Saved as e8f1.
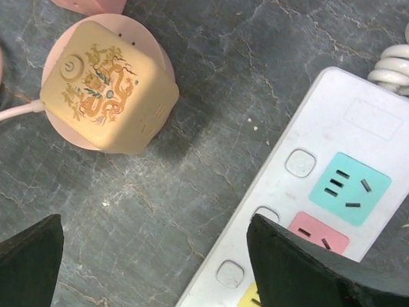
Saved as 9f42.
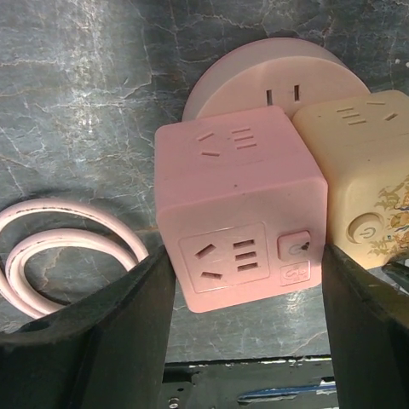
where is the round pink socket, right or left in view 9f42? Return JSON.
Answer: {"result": "right"}
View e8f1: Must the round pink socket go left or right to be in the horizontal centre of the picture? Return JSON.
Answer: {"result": "right"}
